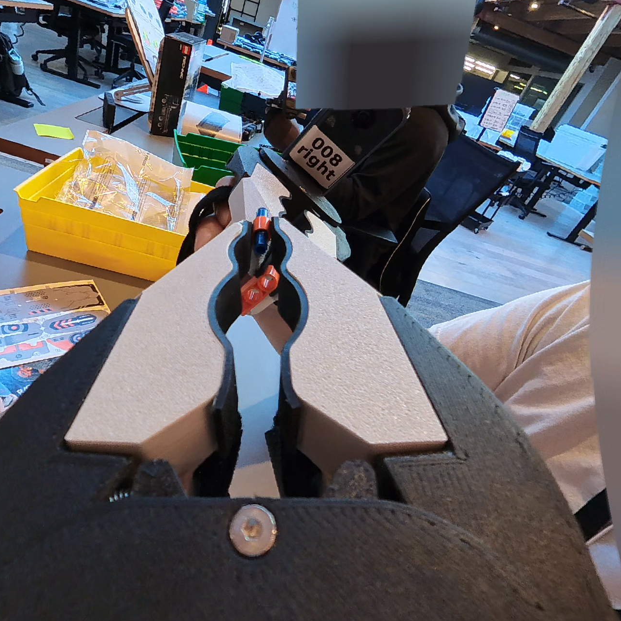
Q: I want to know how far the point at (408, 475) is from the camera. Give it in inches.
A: 2.6 in
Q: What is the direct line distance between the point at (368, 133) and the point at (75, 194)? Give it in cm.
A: 49.5 cm
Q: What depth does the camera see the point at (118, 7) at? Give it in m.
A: 3.687 m
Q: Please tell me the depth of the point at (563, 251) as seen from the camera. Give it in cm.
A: 462.6 cm
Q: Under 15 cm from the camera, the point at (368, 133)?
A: no
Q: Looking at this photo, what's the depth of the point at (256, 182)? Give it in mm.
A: 184 mm
